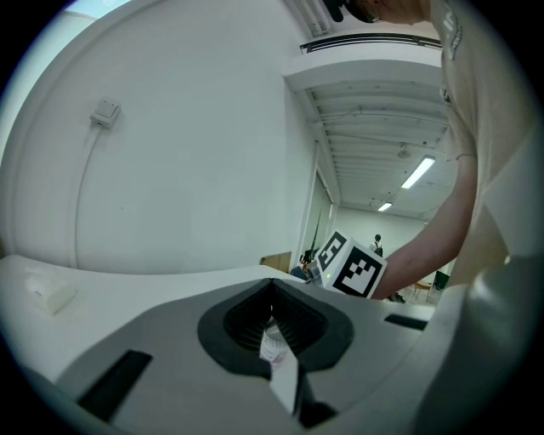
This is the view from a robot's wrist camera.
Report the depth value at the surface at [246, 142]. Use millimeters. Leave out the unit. 696
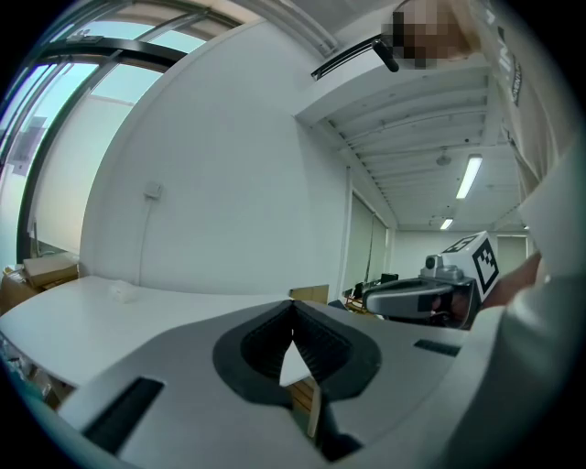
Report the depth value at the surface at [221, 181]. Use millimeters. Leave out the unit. 764
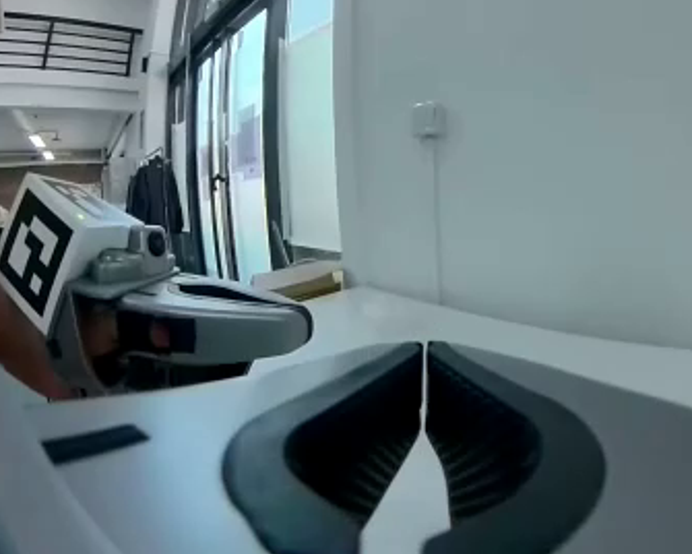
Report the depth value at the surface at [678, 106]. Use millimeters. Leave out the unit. 305
